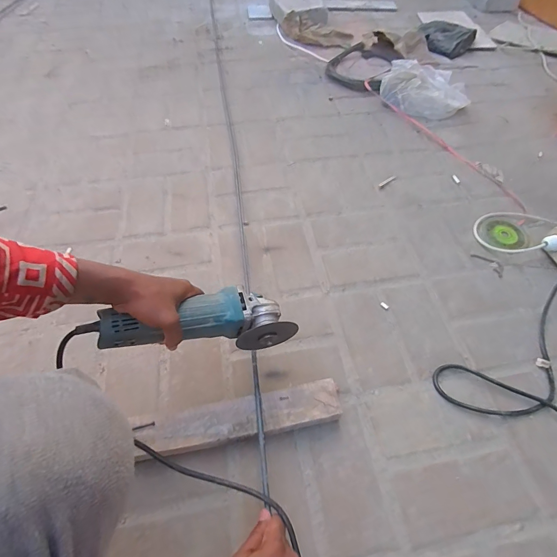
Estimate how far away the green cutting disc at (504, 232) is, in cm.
78.7
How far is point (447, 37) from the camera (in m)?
1.300
